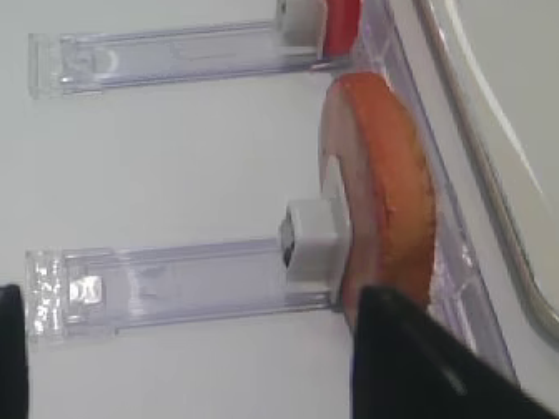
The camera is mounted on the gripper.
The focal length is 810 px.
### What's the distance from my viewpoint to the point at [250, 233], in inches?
around 14.3 in

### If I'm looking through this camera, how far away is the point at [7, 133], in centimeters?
around 39.1 cm

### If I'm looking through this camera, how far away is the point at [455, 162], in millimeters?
around 378 mm

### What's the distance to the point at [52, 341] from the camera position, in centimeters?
around 33.6 cm

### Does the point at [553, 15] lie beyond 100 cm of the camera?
no

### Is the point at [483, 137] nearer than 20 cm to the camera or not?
no

